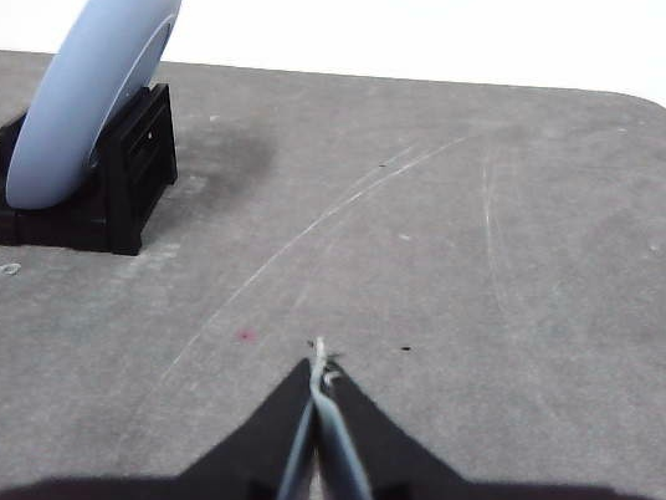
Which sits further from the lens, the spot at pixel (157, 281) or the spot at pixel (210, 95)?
the spot at pixel (210, 95)
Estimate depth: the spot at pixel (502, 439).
264 mm
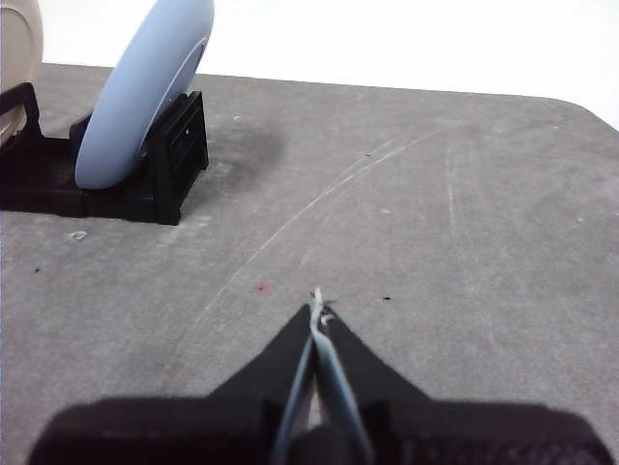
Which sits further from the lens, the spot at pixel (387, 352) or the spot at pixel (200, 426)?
the spot at pixel (387, 352)
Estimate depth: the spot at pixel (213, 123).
559 mm
